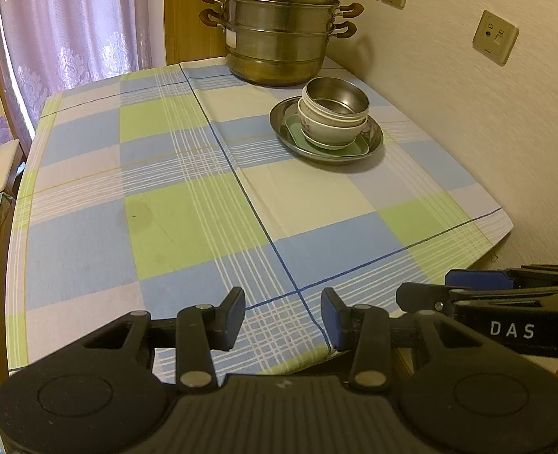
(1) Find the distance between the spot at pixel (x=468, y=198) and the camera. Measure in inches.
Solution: 19.5 in.
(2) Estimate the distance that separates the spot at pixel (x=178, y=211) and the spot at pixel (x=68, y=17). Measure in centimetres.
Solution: 149.5 cm.
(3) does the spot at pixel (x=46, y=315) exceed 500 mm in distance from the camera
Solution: No.
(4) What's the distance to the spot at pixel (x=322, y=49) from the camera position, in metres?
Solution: 0.628 m.
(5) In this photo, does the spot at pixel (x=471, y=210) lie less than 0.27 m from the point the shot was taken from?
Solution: No.
